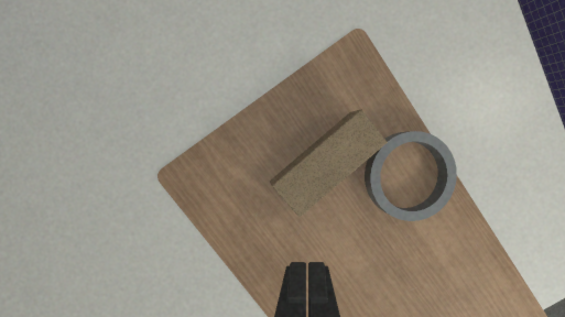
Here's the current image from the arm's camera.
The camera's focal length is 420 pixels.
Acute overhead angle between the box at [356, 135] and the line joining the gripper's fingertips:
40°
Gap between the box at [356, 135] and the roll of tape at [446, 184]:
5 millimeters
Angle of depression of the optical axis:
85°
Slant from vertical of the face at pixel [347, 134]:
90°
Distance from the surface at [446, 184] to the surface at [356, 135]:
123 millimeters
